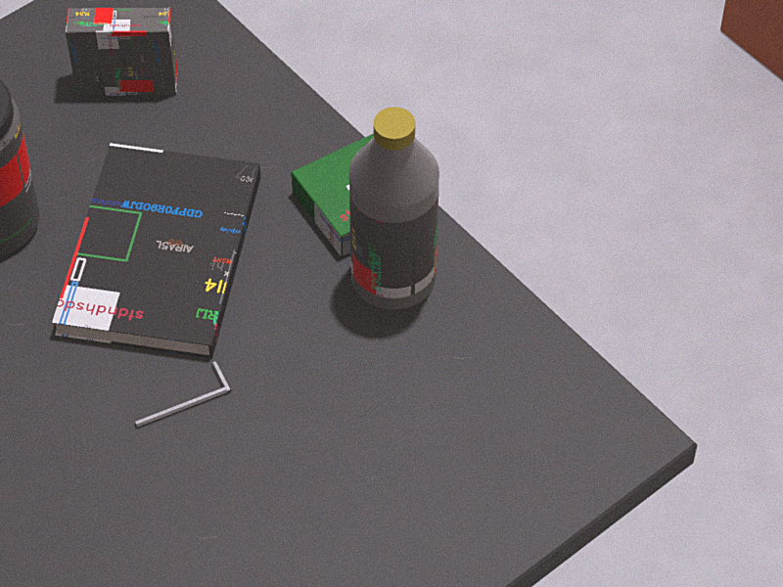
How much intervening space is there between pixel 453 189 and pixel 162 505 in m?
1.13

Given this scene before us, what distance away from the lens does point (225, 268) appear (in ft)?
5.44

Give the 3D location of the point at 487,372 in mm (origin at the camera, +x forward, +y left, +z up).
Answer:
(1622, -73, -60)

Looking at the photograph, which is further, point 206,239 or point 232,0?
point 232,0

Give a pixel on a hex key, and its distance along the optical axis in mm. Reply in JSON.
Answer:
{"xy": [193, 401], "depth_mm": 1601}

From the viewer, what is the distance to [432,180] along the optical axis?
5.125 feet

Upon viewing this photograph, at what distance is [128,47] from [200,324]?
0.26 metres

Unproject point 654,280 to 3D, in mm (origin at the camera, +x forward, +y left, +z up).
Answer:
(2542, -312, 16)

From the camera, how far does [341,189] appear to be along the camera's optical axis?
5.550 ft

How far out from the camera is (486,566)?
152.4cm

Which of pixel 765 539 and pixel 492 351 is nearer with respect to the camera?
pixel 492 351

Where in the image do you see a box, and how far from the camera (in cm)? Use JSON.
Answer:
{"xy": [121, 51], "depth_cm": 174.1}

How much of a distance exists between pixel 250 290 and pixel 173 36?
0.24 metres

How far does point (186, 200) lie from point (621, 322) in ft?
3.03

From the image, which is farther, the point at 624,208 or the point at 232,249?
the point at 624,208

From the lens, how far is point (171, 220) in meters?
1.69

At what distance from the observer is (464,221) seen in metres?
2.59

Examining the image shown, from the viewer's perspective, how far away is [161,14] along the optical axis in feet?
5.69

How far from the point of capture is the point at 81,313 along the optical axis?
1632 millimetres
